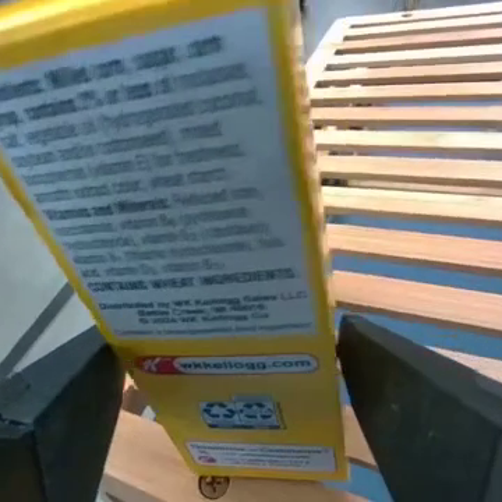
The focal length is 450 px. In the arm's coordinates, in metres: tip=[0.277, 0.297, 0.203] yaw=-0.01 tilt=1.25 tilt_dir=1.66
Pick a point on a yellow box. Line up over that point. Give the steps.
Yellow box: at (126, 96)
Where the gripper would land: (266, 425)
Gap right in the picture ≈ 0.000 m
Gap up in the picture ≈ -0.017 m (as if seen from straight overhead; perspective puts the point's pixel above the landing spot)
Picture right, in the arm's axes = (cos(yaw), sin(yaw)) = (cos(-0.01), sin(-0.01)) = (1.000, -0.010)
Picture up, in the arm's axes = (-sin(yaw), cos(yaw)) = (0.010, 1.000)
Move = gap right × picture right + gap up × picture up = 0.000 × (1.000, -0.010) + (-0.017) × (0.010, 1.000) = (0.000, -0.017) m
Target = tip + move = (0.277, 0.297) + (0.000, -0.017) = (0.277, 0.280) m
Length of the move = √(0.000² + (-0.017)²) = 0.017 m
Already lined up (within 0.02 m)? 0.017 < 0.02, so yes
